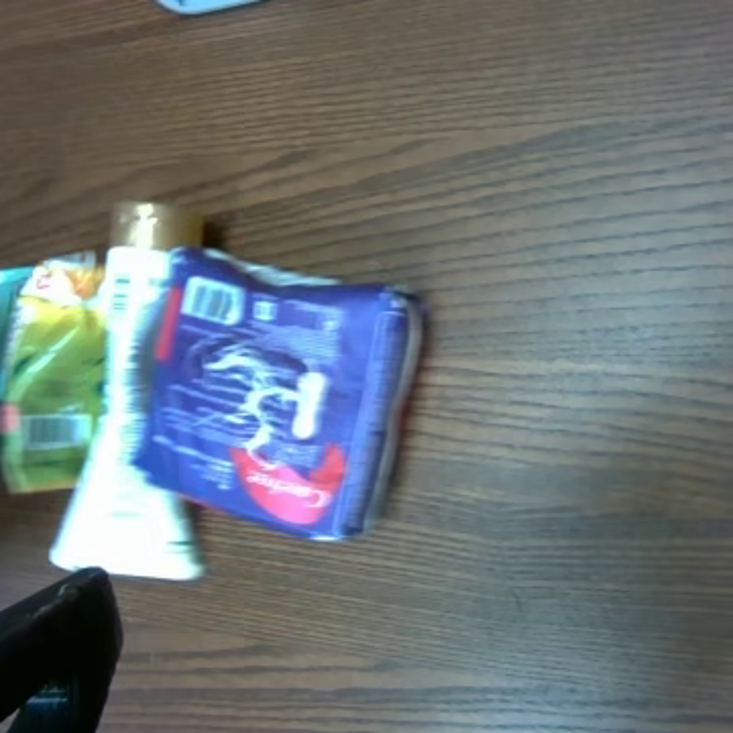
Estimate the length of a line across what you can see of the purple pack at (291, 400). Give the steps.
True size ≈ 12.7 cm
Edge pixels: (156, 374), (398, 421)
Size in the image = √((398 − 156)² + (421 − 374)²) = 247 px
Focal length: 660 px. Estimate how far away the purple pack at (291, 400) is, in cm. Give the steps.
Distance from the camera = focal length × true size ÷ size in the image = 660 × 12.7 ÷ 247 = 33.9 cm
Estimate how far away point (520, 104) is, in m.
0.347
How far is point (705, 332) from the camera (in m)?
0.317
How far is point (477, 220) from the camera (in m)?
0.351
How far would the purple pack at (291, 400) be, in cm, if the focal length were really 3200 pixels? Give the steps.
Distance from the camera = focal length × true size ÷ size in the image = 3200 × 12.7 ÷ 247 = 164.5 cm
